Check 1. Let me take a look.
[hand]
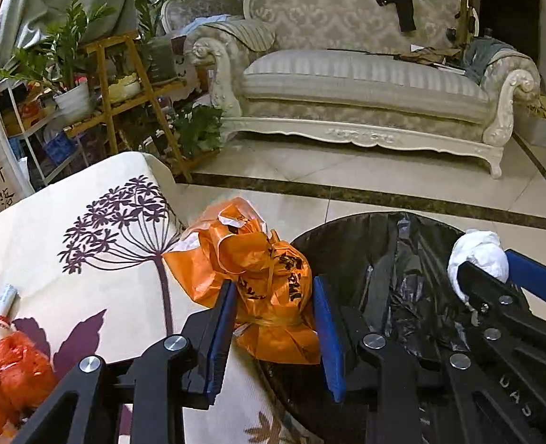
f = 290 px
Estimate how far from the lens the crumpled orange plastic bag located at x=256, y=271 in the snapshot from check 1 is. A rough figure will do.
Approximately 12 centimeters.

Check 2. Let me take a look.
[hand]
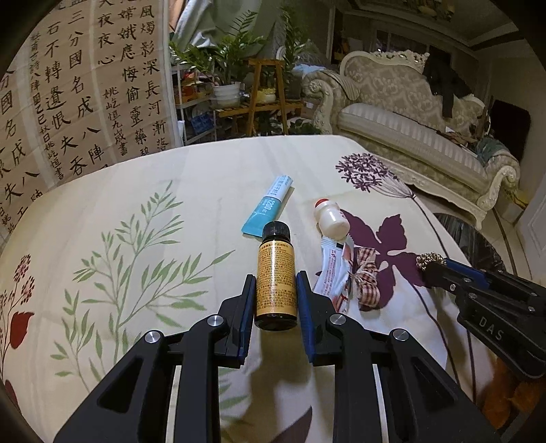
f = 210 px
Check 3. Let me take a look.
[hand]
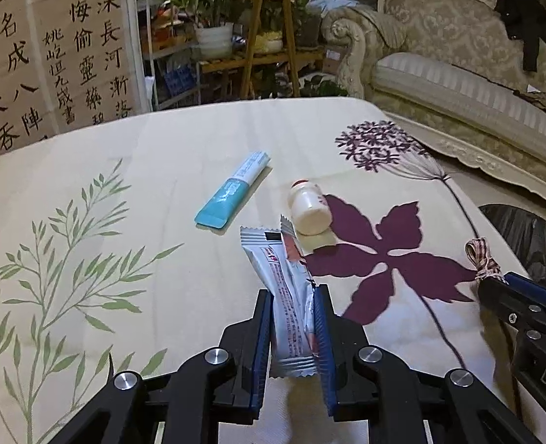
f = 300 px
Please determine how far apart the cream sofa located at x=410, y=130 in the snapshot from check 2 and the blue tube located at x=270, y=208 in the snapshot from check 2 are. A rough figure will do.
My estimate is 148 centimeters.

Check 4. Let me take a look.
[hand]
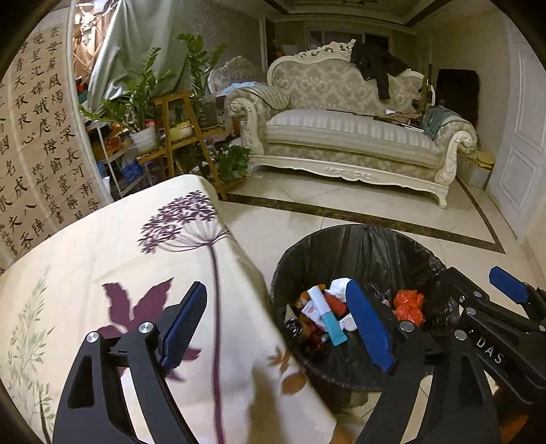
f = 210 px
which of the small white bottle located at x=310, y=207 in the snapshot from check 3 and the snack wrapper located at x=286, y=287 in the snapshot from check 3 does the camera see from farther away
Looks like the small white bottle.

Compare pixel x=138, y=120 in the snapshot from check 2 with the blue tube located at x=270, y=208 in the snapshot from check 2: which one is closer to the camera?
It's the blue tube located at x=270, y=208 in the snapshot from check 2.

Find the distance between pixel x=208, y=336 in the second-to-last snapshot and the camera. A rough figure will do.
The depth is 15 centimeters.

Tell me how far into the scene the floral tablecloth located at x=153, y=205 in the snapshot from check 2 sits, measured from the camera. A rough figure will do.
I'd say 22 centimeters.

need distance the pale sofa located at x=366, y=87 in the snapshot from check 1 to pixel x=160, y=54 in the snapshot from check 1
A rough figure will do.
They're about 92 centimeters apart.

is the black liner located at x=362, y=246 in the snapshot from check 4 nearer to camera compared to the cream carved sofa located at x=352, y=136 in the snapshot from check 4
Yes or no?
Yes

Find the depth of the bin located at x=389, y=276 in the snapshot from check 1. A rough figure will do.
I'd say 32 centimeters.

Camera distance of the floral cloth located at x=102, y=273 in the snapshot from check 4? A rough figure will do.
I'd estimate 19 centimeters.

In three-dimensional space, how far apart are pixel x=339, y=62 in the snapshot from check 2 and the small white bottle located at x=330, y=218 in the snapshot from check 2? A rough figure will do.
Roughly 499 centimeters.

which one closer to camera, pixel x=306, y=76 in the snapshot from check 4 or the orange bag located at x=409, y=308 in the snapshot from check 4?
It's the orange bag located at x=409, y=308 in the snapshot from check 4.

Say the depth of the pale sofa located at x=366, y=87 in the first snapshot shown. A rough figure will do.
Somewhere near 119 centimeters.

